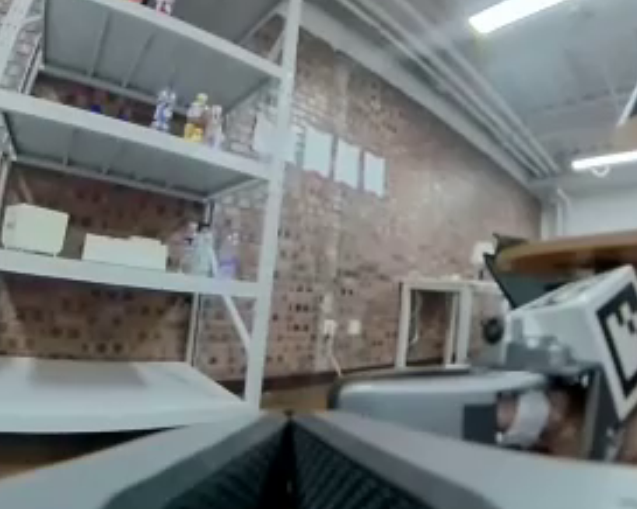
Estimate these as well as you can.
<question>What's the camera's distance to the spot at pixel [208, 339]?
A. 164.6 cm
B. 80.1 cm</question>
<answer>A</answer>
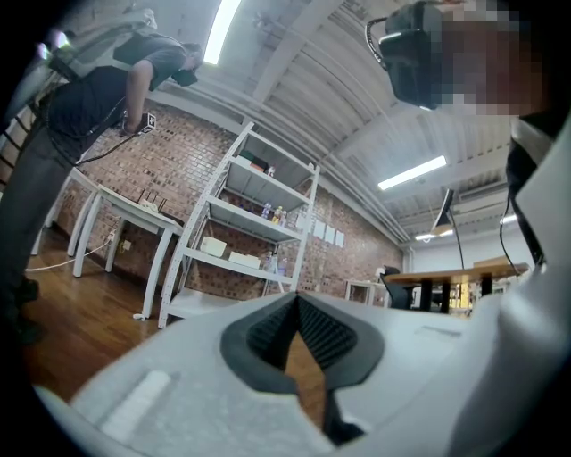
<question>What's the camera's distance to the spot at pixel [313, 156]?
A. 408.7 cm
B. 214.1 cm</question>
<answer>B</answer>
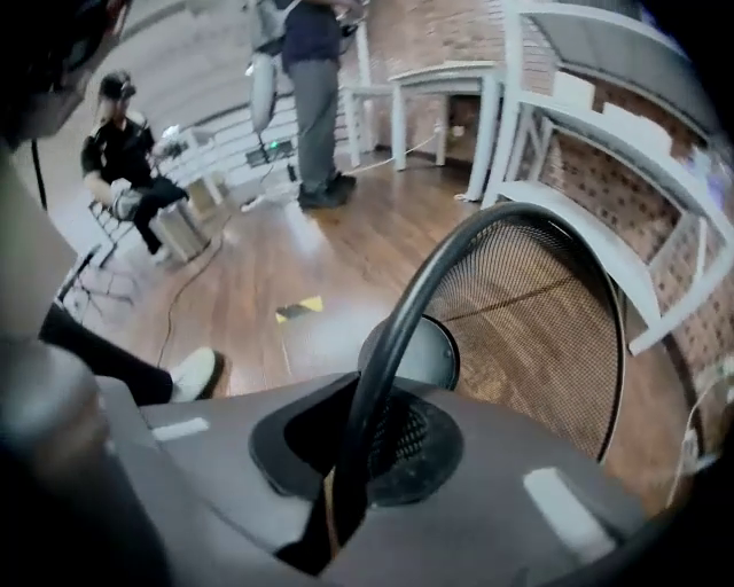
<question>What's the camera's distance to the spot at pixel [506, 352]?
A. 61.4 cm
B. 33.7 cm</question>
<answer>B</answer>
